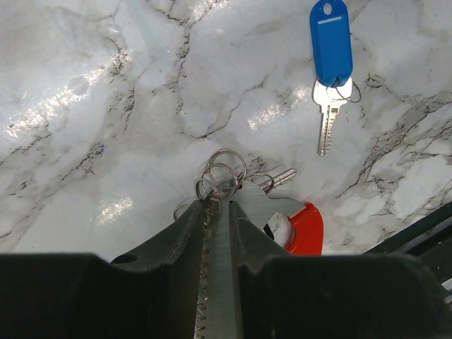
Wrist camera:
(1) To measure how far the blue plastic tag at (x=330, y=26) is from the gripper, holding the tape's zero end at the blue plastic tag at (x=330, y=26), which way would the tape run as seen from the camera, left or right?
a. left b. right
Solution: a
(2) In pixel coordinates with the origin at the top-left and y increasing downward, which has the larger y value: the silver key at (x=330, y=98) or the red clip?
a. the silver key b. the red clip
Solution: b
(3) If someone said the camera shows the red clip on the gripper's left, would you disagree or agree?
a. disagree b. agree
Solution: a
